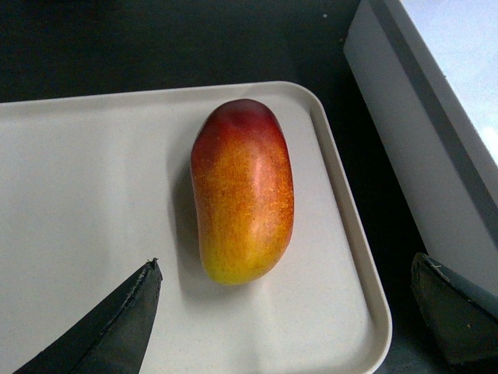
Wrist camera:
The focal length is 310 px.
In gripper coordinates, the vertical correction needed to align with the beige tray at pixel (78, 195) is 0.039 metres down.
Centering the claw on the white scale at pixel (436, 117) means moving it 0.082 metres to the right and 0.024 metres up.
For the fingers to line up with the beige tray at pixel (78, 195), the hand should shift 0.131 metres to the left.
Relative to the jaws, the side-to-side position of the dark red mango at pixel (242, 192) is 0.016 metres to the left.
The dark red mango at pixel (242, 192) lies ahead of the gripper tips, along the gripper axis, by 0.064 metres.
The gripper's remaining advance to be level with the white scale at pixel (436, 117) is 0.079 metres.
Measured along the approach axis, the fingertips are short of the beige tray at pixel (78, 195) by 0.109 metres.
